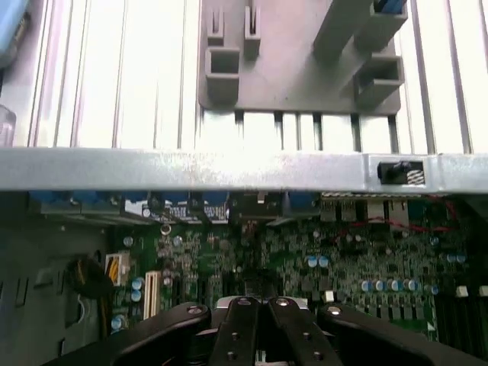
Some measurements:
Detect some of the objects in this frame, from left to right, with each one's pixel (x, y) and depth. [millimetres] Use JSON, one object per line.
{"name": "blue plastic object", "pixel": [48, 197], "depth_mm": 142}
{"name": "blue plastic object", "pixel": [82, 197], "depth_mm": 143}
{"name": "blue plastic object", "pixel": [133, 197], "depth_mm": 144}
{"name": "blue plastic object", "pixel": [174, 197], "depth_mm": 146}
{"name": "blue plastic object", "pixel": [213, 198], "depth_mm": 147}
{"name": "gray plastic fixture", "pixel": [216, 24], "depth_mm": 289}
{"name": "gray plastic fixture", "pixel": [222, 64], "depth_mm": 271}
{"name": "gray plastic fixture", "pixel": [252, 17], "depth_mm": 289}
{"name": "blue plastic object", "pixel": [297, 200], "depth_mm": 150}
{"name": "blue plastic object", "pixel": [312, 261], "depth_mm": 251}
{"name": "blue plastic object", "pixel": [323, 261], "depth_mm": 251}
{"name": "blue plastic object", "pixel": [366, 286], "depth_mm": 248}
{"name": "gray plastic fixture", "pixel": [379, 29], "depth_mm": 293}
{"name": "blue plastic object", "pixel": [379, 285], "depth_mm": 250}
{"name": "green circuit board", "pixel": [380, 270], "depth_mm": 260}
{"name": "gray plastic fixture", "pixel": [382, 75], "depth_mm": 281}

